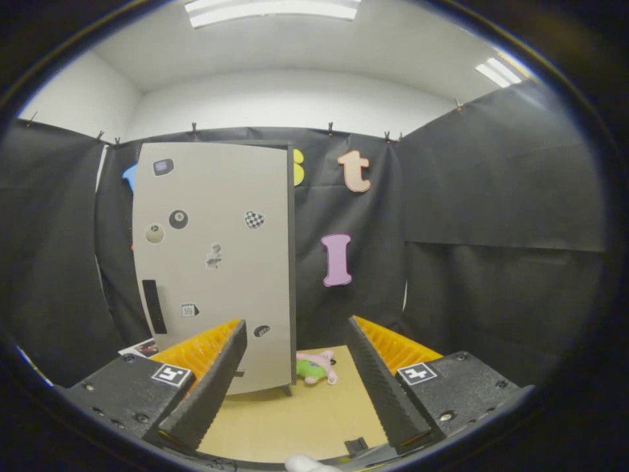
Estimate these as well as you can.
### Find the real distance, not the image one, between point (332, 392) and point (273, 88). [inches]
approximately 79.2 in

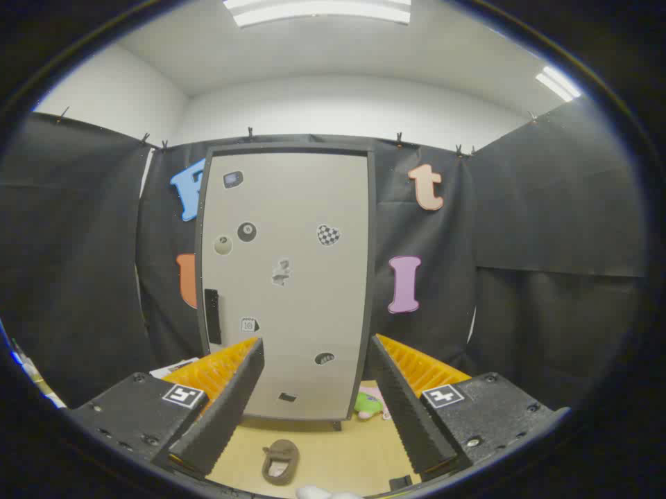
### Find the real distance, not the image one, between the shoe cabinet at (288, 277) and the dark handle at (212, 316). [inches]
approximately 7.8 in

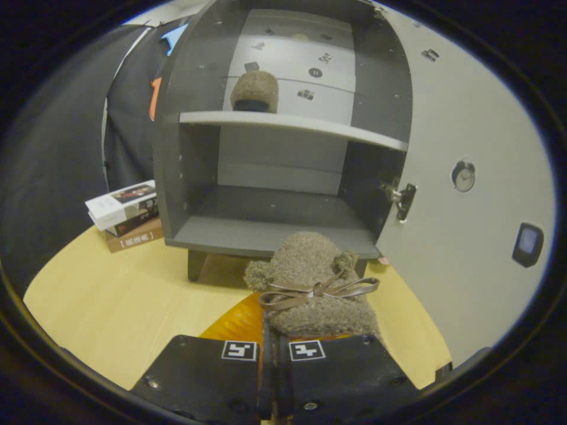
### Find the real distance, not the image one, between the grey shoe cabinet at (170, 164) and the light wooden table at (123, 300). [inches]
approximately 12.0 in

